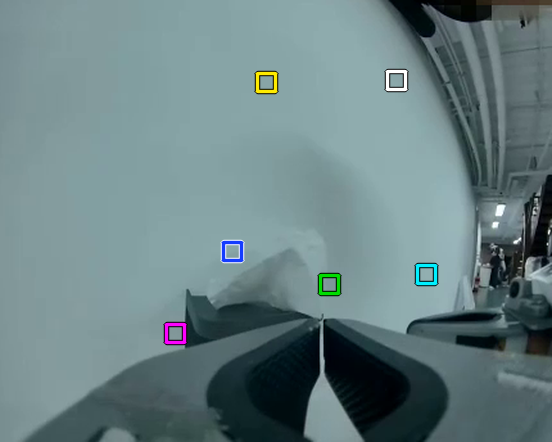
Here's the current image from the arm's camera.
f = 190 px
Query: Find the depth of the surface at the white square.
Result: About 60.3 centimetres.
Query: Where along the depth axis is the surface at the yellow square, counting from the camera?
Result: About 30.3 centimetres.
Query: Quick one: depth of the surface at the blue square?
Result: About 28.7 centimetres.
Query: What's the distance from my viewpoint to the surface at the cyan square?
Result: About 79.1 centimetres.
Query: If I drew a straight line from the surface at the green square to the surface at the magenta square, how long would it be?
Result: About 30.3 centimetres.
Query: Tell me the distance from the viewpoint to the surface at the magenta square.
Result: About 24.1 centimetres.
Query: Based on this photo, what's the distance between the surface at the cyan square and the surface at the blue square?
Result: About 99.9 centimetres.
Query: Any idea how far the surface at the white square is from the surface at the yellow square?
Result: About 69.0 centimetres.
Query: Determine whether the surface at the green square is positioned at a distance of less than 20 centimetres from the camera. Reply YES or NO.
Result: NO.
